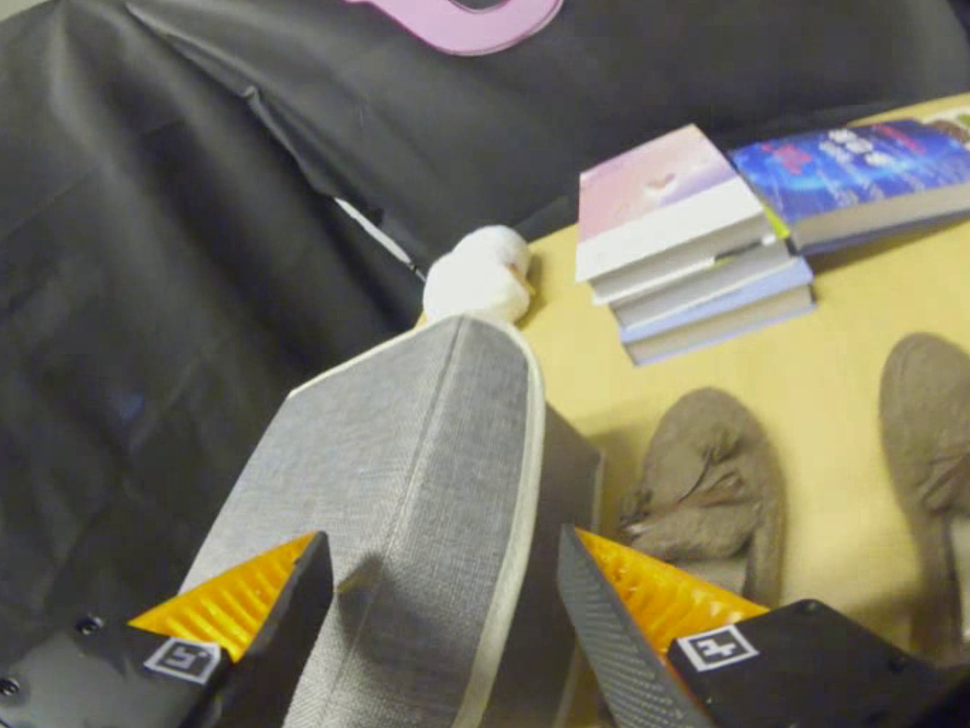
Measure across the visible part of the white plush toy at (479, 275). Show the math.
Physical size ≈ 11.4 cm
Endpoints: (426, 275), (524, 275)
Apparent size = 524 - 426 = 98 px
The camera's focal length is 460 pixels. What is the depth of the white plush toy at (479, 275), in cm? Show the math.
Distance from the camera = focal length × physical size / apparent size = 460 × 11.4 / 98 = 53.5 cm
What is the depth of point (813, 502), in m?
0.20
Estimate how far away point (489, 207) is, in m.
0.79
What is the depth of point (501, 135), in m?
0.68
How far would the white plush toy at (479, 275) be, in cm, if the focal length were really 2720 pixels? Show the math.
Distance from the camera = focal length × physical size / apparent size = 2720 × 11.4 / 98 = 316.4 cm
